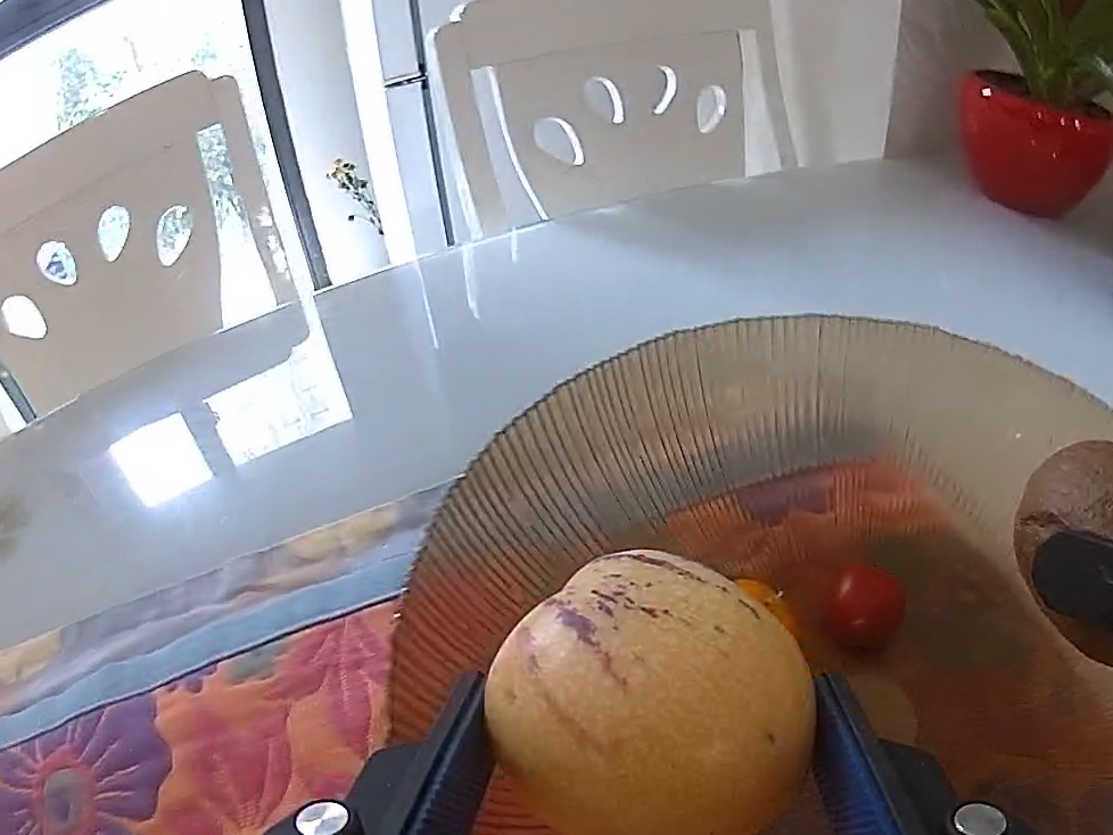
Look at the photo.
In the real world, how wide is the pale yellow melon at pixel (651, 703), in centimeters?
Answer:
Probably around 4.8 centimeters.
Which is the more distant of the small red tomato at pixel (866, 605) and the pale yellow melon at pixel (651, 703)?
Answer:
It would be the small red tomato.
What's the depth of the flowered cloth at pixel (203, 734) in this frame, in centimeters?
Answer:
Close to 21.4 centimeters.
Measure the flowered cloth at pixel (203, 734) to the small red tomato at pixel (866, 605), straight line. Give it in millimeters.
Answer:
Somewhere around 245 millimeters.
